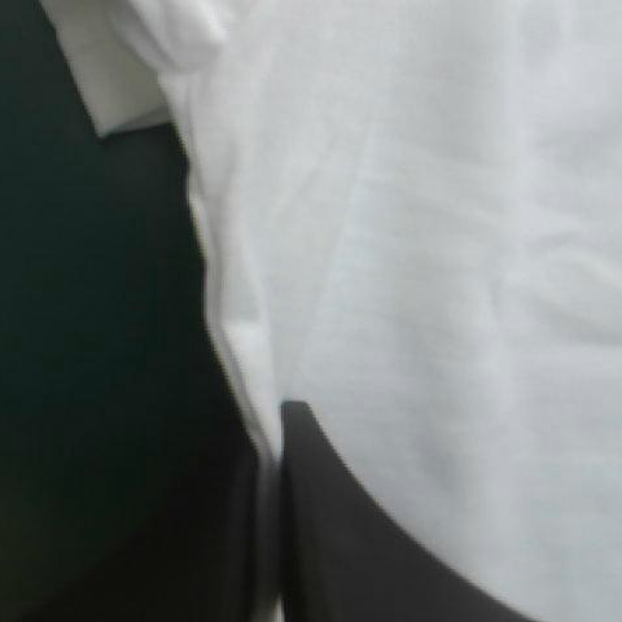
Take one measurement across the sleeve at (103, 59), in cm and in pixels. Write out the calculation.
True size ~ 1.1 cm
Edge pixels: (72, 73), (129, 49)
Size in pixels = sqrt((129 - 72)**2 + (73 - 49)**2) = 62 px
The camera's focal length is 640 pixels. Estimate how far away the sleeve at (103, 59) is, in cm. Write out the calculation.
Distance from the camera = focal length * true size / size in pixels = 640 * 1.1 / 62 = 11.4 cm
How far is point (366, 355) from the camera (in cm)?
13.1
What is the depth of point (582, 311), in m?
0.137
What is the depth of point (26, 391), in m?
0.117
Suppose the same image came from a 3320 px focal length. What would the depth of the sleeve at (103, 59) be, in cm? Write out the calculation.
Distance from the camera = focal length * true size / size in pixels = 3320 * 1.1 / 62 = 58.9 cm
